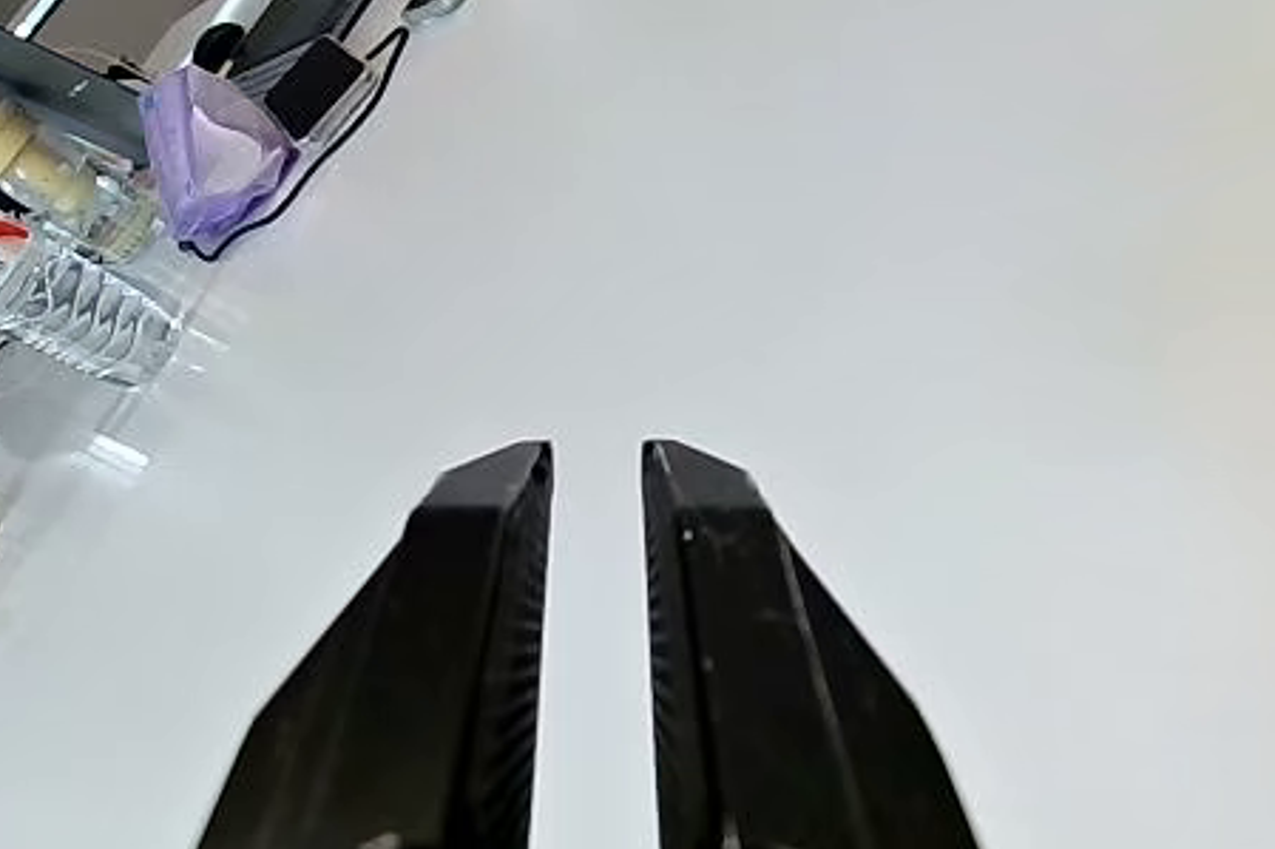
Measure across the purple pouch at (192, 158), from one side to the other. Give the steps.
Real size ≈ 9.2 cm
Edge pixels: (156, 188), (258, 105)
Size in pixels = √((258 - 156)² + (188 - 105)²) = 132 px
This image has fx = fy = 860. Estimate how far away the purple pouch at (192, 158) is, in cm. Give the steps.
Depth = focal length × real size / size in pixels = 860 × 9.2 / 132 = 59.9 cm
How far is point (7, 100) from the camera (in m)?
0.728
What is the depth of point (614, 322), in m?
0.273
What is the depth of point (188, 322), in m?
0.579
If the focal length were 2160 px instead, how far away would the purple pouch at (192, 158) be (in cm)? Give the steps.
Depth = focal length × real size / size in pixels = 2160 × 9.2 / 132 = 150.5 cm
